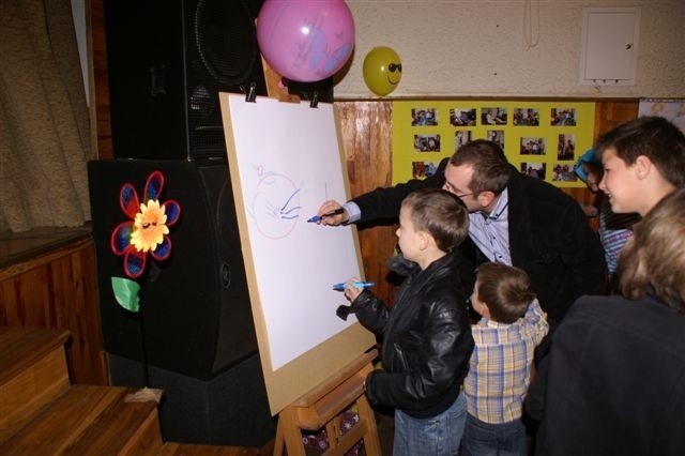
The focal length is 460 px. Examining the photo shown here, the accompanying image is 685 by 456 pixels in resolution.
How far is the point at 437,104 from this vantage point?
2.88m

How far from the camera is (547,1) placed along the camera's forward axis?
2.82 metres

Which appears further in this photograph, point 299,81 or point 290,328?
point 299,81

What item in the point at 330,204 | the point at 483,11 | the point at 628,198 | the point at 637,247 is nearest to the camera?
the point at 637,247

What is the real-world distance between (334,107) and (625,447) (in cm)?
163

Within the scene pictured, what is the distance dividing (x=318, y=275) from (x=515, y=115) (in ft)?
6.16

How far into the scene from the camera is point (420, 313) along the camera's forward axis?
4.63 ft

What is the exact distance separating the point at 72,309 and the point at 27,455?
2.91ft

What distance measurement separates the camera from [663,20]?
2.85 m

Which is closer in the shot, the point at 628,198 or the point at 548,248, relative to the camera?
the point at 628,198

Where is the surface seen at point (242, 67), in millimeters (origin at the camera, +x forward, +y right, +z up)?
(1779, -385, 616)

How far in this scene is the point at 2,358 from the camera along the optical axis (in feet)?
4.45

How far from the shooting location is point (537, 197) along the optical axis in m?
1.92

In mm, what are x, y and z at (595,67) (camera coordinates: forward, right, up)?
(2889, 1581, 1000)

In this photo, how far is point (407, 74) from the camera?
2877mm

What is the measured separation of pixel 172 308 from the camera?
5.58 ft

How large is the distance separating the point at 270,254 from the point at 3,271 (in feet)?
3.18

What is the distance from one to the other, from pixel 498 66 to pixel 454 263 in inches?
75.7

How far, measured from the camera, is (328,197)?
6.25 feet

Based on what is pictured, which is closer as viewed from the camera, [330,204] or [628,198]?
[628,198]

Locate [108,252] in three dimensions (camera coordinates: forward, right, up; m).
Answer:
(1.83, -0.93, -0.10)

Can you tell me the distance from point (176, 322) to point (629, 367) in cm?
143

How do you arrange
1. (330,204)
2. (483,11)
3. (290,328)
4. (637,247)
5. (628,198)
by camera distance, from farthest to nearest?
1. (483,11)
2. (330,204)
3. (290,328)
4. (628,198)
5. (637,247)
